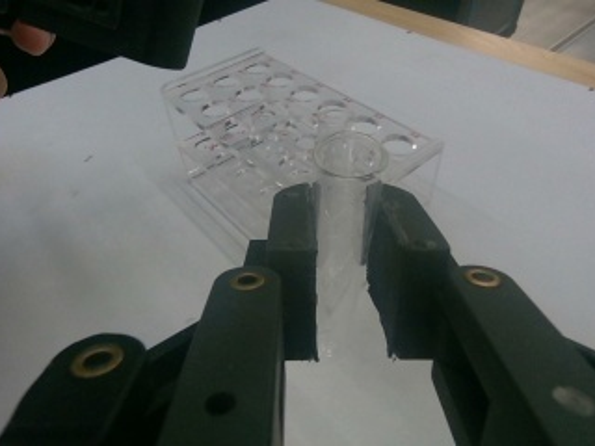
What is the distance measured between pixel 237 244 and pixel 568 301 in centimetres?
19.3

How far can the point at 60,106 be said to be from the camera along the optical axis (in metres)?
0.381

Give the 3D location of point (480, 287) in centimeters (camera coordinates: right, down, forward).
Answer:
(3.3, 1.1, 7.1)

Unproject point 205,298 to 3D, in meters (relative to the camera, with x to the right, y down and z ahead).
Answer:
(-0.052, 0.043, 0.230)

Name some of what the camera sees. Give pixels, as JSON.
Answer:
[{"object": "clear rack", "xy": [244, 119]}, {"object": "empty clear tube", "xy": [346, 160]}]

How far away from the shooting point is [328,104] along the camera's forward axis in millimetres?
233

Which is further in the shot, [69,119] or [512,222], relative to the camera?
[69,119]

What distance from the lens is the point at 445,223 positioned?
10.15 inches

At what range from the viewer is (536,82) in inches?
14.54

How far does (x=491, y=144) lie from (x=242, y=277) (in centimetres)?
29.5

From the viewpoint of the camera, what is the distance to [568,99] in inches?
13.68

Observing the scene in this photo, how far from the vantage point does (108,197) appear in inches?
11.50

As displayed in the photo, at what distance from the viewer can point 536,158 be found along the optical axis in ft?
0.972

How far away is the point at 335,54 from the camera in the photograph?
0.427 metres

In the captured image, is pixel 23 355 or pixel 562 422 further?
pixel 23 355

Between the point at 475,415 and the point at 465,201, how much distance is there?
22.7cm

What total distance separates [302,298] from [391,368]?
0.450ft

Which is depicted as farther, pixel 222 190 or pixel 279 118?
pixel 222 190
